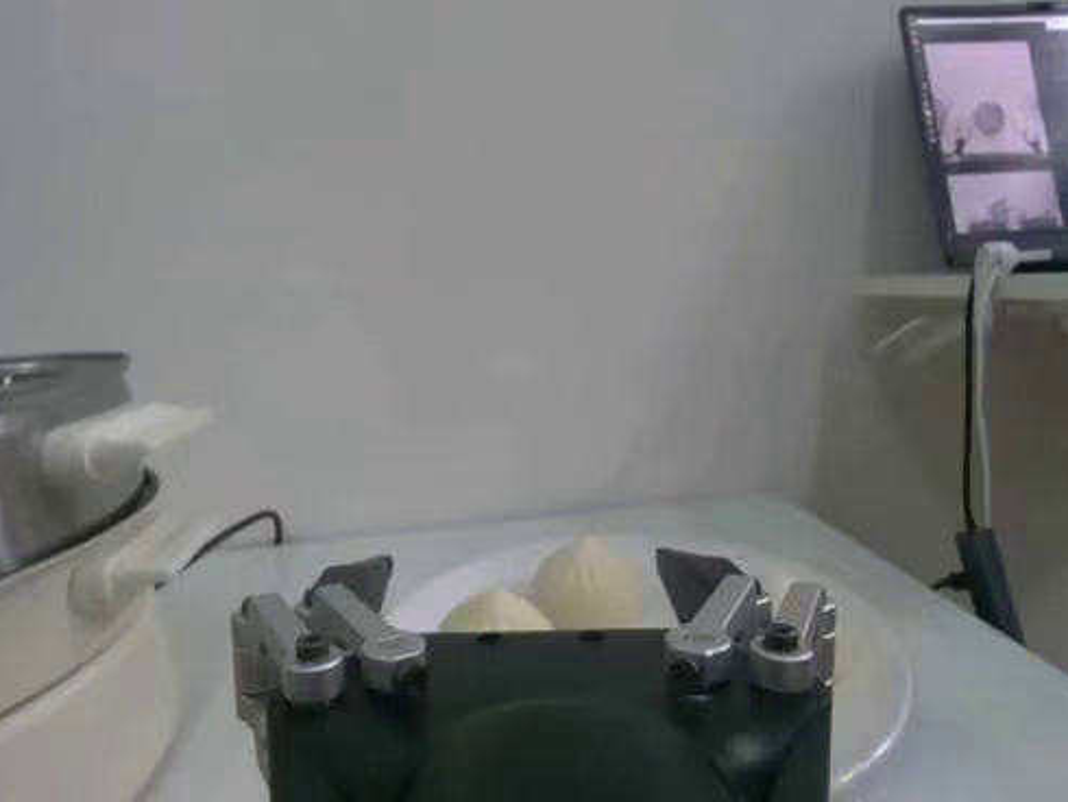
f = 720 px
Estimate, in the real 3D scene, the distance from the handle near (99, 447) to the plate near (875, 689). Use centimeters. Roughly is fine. 41 cm
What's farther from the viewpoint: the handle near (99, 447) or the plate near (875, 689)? the plate
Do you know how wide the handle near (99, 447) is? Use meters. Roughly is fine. 0.03 m
